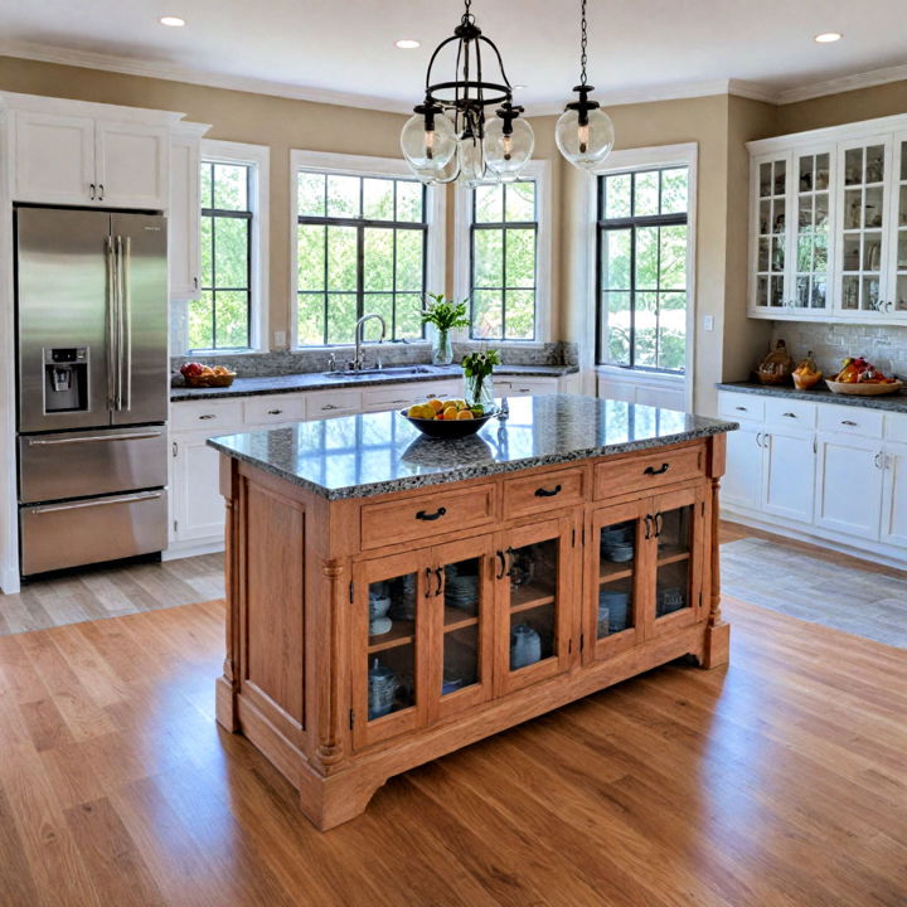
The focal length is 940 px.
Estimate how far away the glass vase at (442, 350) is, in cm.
653.9
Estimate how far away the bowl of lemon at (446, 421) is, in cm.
335.9
